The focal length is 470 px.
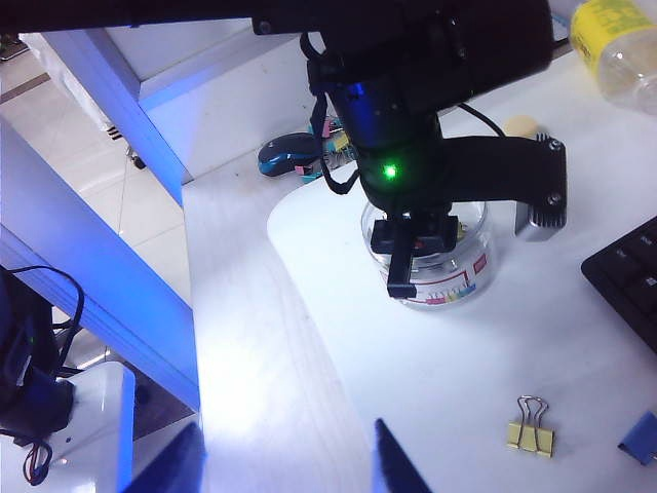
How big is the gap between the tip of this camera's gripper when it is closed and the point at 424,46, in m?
0.17

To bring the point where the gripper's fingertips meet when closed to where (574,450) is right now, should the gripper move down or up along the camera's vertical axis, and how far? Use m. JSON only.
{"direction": "down", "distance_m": 0.086}

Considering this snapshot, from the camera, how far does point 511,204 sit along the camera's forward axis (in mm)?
421

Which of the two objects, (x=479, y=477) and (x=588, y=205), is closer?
(x=479, y=477)

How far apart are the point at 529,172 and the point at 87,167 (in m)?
2.92

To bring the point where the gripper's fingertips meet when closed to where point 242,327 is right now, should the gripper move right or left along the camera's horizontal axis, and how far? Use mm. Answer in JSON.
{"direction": "left", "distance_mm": 92}

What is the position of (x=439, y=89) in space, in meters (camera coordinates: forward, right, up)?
(0.217, 0.049, 0.072)

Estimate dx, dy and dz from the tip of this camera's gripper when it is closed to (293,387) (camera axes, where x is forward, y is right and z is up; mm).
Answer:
(347, -30, -98)

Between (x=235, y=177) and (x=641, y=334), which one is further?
(x=235, y=177)

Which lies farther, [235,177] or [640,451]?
[235,177]

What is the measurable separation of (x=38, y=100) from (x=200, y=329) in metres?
4.23

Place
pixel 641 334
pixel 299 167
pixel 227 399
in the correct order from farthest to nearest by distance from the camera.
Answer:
pixel 299 167
pixel 227 399
pixel 641 334

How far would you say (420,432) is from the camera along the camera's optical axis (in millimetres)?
320

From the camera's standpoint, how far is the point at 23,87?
405.9cm

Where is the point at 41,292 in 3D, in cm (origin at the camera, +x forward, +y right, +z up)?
(72.3, -45.1, -7.3)

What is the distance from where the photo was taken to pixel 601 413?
28.8 centimetres

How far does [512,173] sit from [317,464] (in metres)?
0.28

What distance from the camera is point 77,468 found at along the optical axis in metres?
0.45

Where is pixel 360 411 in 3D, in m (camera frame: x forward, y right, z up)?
(0.345, 0.019, -0.123)

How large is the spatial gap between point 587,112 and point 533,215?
10.12 inches

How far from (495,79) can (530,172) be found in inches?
2.98

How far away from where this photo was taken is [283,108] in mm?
711

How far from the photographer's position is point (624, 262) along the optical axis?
0.32m

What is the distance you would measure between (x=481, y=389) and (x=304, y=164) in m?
0.42

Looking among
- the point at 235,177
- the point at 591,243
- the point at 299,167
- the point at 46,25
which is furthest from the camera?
the point at 235,177

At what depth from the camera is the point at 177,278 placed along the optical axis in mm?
1778

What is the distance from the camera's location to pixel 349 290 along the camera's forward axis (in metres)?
0.42
